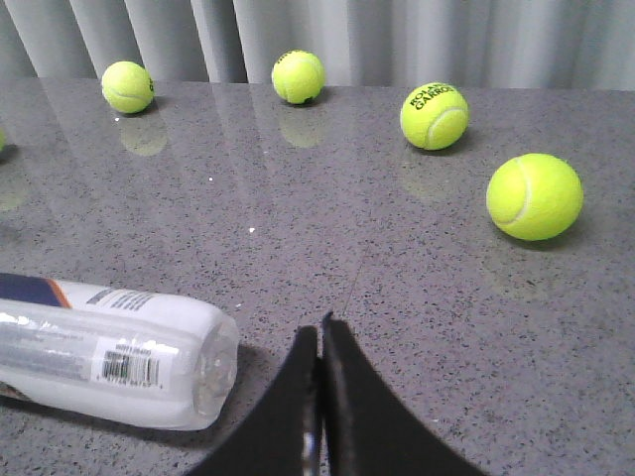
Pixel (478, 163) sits 478 mm from the camera.
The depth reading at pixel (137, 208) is 474 mm.
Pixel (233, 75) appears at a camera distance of 742 mm.
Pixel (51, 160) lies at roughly 584 mm from the camera.
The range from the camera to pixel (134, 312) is 268 mm.
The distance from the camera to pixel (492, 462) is 246 mm.
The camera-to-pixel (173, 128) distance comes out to 625 mm.
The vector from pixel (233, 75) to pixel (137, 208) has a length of 345 mm.
